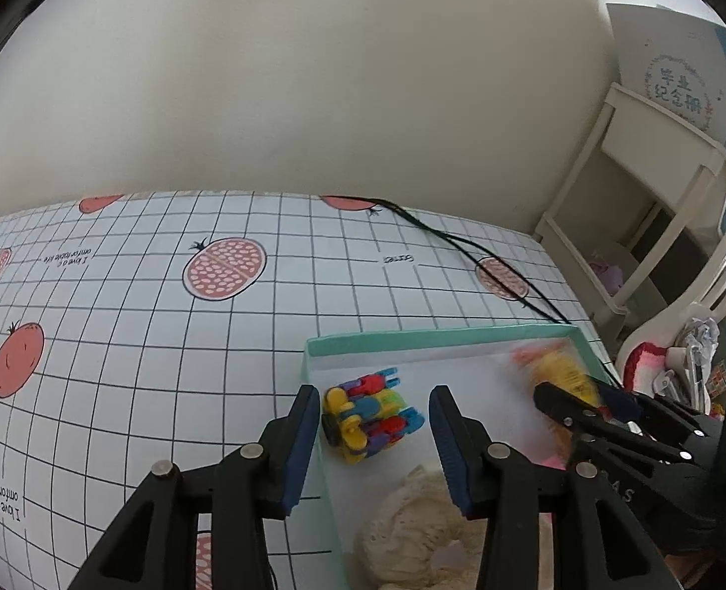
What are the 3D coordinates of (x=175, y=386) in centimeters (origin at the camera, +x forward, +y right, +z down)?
(14.7, -10.8, 5.1)

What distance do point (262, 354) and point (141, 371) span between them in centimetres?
8.0

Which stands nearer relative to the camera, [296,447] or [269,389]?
[296,447]

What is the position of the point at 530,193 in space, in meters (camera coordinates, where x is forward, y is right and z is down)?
(0.430, 0.271, -0.170)

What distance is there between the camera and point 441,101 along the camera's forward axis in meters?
0.320

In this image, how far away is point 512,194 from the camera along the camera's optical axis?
43.2 centimetres

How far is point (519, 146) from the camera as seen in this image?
14.53 inches

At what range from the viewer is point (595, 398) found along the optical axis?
5.92 inches

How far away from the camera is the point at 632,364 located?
0.236 m

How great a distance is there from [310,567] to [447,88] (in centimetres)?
45.5

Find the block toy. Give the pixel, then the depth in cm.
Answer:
[370, 413], 12.6 cm

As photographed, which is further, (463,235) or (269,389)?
(463,235)

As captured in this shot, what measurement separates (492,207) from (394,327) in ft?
1.120

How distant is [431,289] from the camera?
0.826 feet

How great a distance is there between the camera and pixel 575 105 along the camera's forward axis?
308 mm

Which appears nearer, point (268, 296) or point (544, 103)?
point (268, 296)

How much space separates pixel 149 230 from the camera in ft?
0.744

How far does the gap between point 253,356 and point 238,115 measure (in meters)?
0.293
